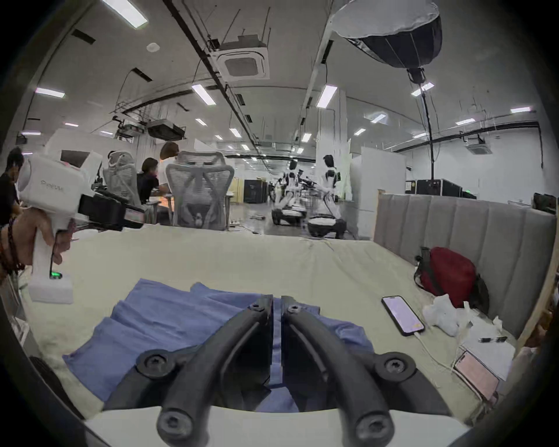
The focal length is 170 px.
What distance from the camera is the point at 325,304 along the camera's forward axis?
0.41 m

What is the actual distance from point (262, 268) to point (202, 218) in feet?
2.76

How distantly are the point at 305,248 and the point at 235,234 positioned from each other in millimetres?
473

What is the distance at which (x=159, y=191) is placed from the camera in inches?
62.98

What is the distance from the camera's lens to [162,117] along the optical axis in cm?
503.7

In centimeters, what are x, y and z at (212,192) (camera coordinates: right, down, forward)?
(-49.4, -22.7, 113.9)

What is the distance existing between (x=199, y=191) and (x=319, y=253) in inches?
35.94

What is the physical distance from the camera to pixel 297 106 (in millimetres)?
5738

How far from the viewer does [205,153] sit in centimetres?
100.5

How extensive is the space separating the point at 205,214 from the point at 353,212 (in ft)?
9.29

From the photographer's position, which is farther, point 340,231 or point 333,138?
point 333,138

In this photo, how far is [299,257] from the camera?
0.73m

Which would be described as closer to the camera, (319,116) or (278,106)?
(319,116)

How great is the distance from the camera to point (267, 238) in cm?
101.2

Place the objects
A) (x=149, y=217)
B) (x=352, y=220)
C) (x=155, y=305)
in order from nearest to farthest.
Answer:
(x=155, y=305) < (x=149, y=217) < (x=352, y=220)

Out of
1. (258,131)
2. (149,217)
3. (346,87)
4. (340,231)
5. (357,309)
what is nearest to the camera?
(357,309)

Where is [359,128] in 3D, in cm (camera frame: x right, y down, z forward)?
(329.8, -396.6, 563.2)

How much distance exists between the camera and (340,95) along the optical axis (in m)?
4.75

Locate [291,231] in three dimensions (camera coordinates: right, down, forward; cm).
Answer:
(23.9, 14.7, 328.5)

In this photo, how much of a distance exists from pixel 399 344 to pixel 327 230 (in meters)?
2.64

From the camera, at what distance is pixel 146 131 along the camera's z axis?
481.1 cm

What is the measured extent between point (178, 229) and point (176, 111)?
7.54 metres

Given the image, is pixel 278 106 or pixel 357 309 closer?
pixel 357 309
